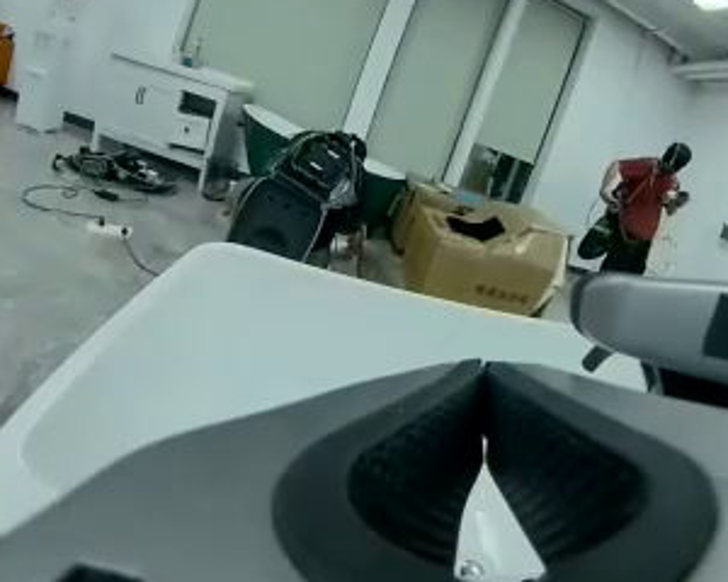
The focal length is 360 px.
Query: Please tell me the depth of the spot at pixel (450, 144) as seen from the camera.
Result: ~3.159 m
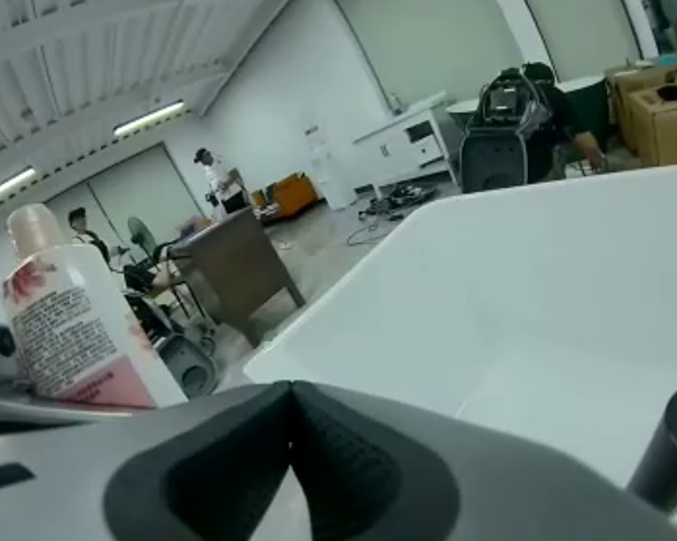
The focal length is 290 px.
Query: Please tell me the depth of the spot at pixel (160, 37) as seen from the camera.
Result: ~2.372 m
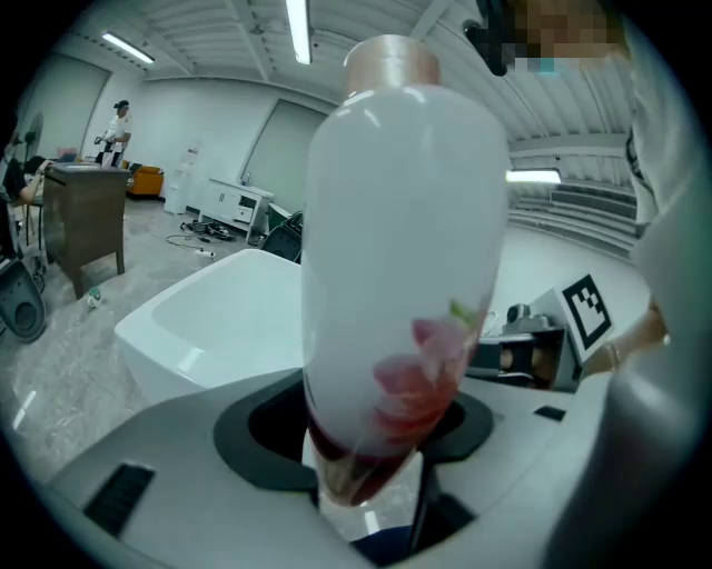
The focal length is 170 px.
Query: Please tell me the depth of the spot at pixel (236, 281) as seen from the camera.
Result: ~0.628 m
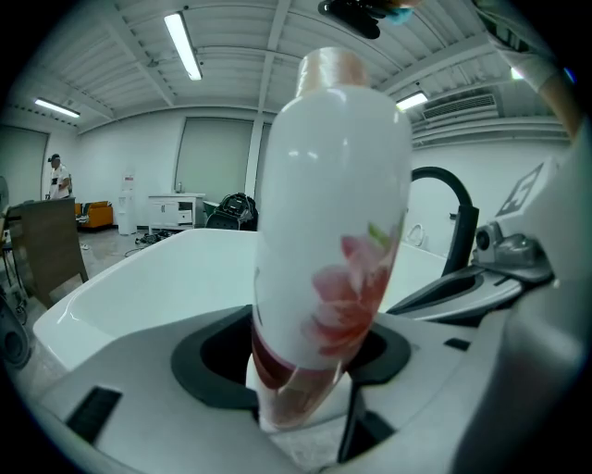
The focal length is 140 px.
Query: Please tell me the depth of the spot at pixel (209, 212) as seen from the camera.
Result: ~2.158 m
